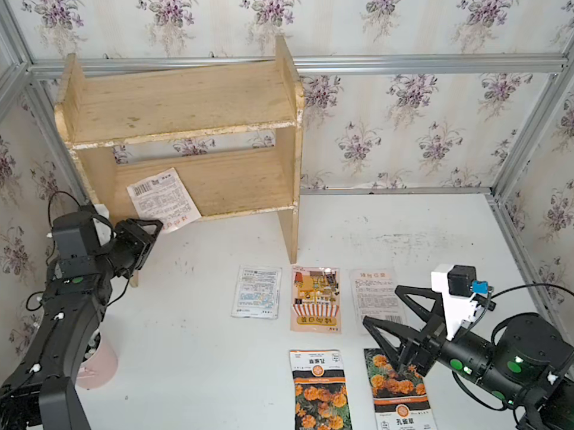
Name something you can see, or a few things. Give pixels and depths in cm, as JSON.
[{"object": "orange marigold seed packet", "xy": [322, 407], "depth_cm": 84.6}, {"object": "white printed seed packet", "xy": [258, 288], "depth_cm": 102.2}]
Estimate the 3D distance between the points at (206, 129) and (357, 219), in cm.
56.9
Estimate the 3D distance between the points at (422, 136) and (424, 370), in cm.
76.0
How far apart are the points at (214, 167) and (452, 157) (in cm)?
66.3
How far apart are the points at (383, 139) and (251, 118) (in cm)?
52.2
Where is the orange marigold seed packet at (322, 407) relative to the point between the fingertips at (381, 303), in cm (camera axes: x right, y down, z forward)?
-6.6, 23.7, 21.6
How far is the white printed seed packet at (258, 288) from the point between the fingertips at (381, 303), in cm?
44.0
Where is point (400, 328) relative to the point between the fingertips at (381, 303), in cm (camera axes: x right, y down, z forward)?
0.6, 1.8, -7.7
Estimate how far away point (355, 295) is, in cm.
101.9
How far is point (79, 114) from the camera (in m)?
0.750
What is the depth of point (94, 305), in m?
0.600
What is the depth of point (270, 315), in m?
0.978
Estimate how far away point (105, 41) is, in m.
0.940
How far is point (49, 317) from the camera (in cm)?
55.4
